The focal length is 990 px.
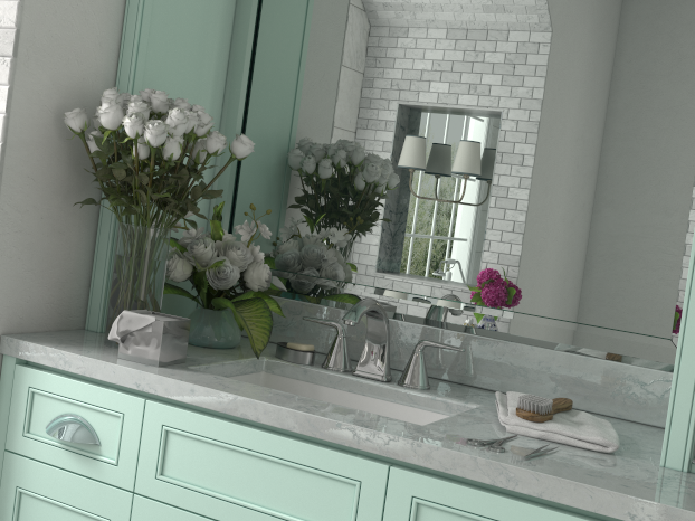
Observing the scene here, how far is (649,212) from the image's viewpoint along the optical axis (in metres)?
2.40

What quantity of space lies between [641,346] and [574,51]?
0.74 meters

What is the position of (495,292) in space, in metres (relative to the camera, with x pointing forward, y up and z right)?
(2.57, -0.08, 0.38)

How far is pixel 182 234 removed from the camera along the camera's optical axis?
2.63 meters

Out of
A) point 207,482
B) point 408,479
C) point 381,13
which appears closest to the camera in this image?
point 408,479

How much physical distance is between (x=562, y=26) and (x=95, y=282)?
1.38 m

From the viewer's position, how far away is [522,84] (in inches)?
100

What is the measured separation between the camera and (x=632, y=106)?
242 centimetres

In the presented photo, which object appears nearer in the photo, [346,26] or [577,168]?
[577,168]

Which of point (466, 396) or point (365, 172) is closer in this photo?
point (466, 396)

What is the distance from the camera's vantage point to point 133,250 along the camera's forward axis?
2395mm

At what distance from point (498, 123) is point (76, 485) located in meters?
1.37

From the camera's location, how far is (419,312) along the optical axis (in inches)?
104

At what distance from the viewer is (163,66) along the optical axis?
8.81 feet

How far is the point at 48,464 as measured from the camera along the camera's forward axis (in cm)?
232

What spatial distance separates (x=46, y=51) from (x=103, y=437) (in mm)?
936

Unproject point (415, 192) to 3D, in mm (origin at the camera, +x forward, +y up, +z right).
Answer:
(2677, 183, 182)

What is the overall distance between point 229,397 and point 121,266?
1.73ft

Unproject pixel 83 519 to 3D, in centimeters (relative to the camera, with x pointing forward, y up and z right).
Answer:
(227, -59, -61)

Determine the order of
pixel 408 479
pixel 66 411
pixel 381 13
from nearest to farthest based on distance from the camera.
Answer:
pixel 408 479 → pixel 66 411 → pixel 381 13

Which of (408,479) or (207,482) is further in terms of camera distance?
(207,482)

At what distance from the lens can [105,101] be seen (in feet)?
7.62

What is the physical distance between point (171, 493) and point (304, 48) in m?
1.34
